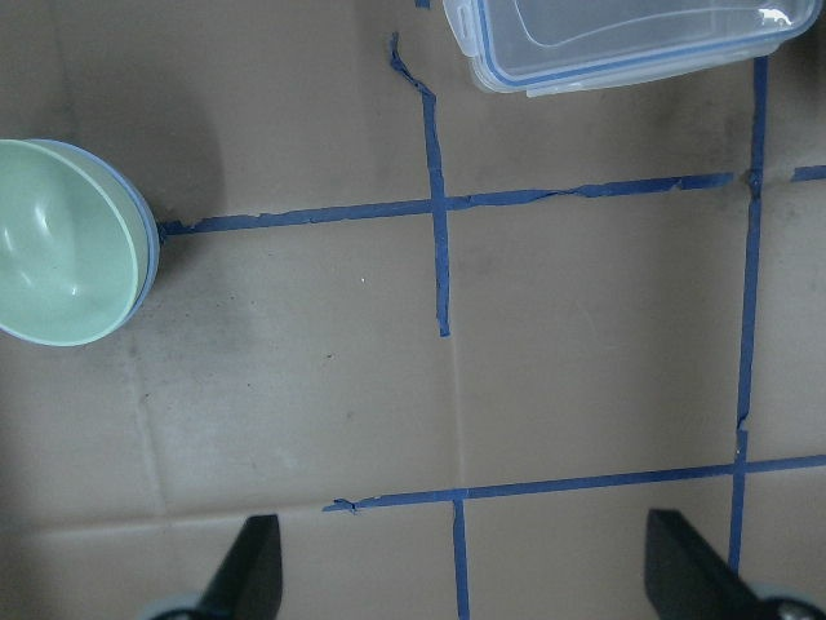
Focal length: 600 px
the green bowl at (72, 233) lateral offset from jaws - 25.5 centimetres to the left
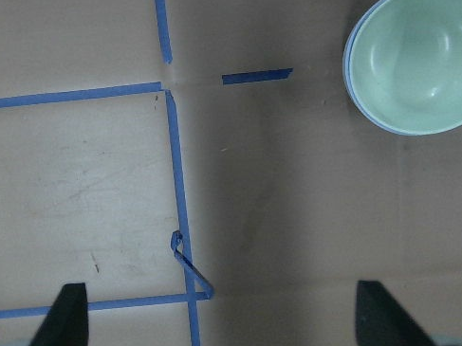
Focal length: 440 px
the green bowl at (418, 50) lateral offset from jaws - 21.0 centimetres to the right
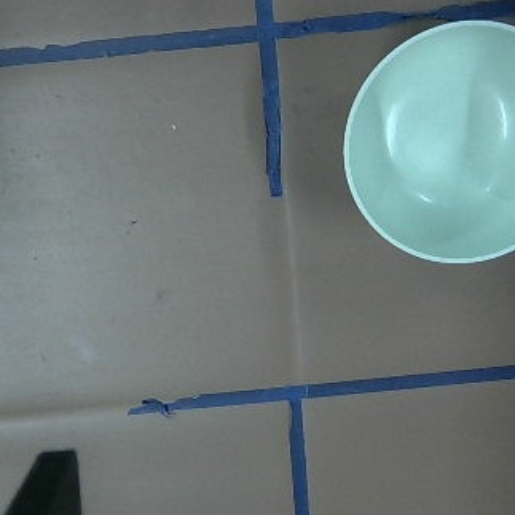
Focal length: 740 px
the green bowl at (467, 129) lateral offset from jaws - 12.2 centimetres to the right
